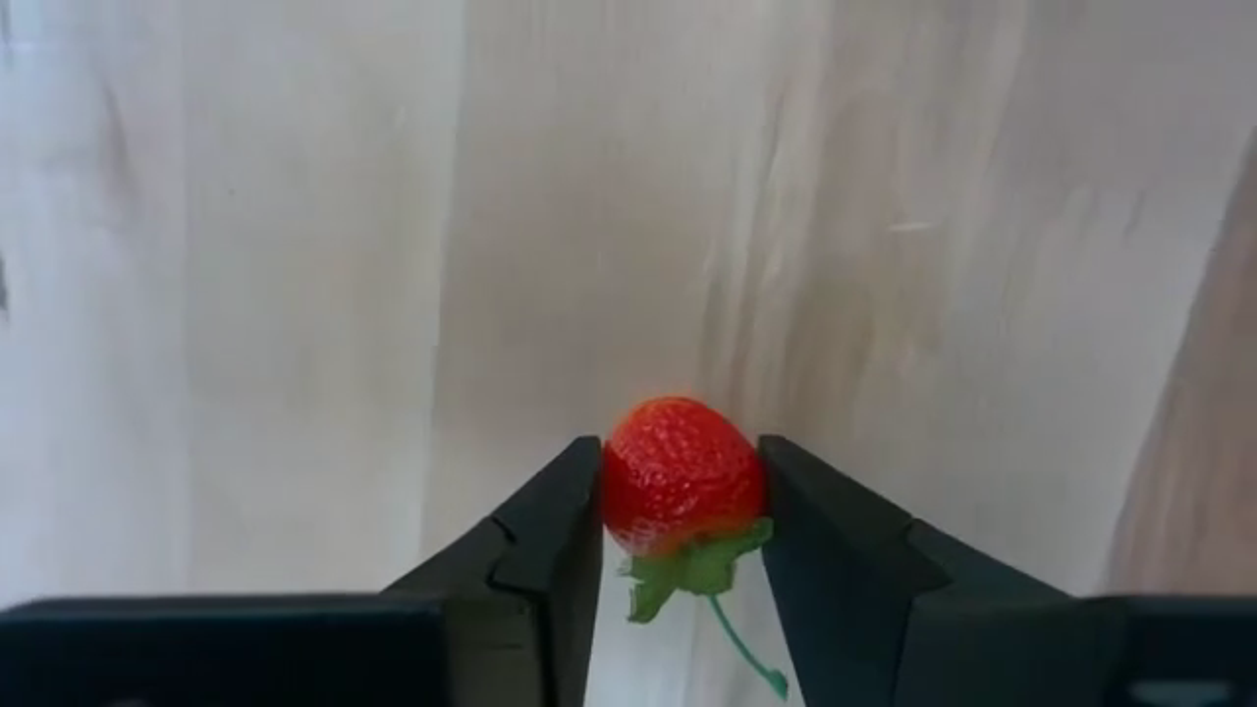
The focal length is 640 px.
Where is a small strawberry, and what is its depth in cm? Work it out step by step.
Position in the image: (688, 521)
Opposite edges: (631, 555), (764, 542)
Apparent size = √((764 - 631)² + (555 - 542)²) = 134 px
Real size ≈ 2.1 cm
Depth = focal length · real size / apparent size = 640 · 2.1 / 134 = 10.0 cm
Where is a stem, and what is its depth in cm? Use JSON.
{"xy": [774, 678], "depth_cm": 12.7}
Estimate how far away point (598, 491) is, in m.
0.090
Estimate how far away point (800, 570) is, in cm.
8.6
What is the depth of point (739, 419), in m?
0.115
